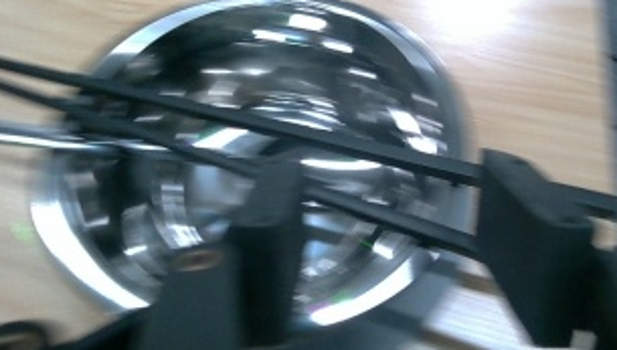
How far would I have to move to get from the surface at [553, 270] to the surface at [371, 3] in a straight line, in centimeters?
~21.6 cm
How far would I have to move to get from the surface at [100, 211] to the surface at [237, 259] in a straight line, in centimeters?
~9.0 cm
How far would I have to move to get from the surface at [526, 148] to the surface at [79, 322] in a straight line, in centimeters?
~19.6 cm
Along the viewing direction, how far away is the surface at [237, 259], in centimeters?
~7.3 cm
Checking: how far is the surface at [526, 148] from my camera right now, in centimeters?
~19.4 cm
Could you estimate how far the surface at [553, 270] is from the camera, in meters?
~0.067 m
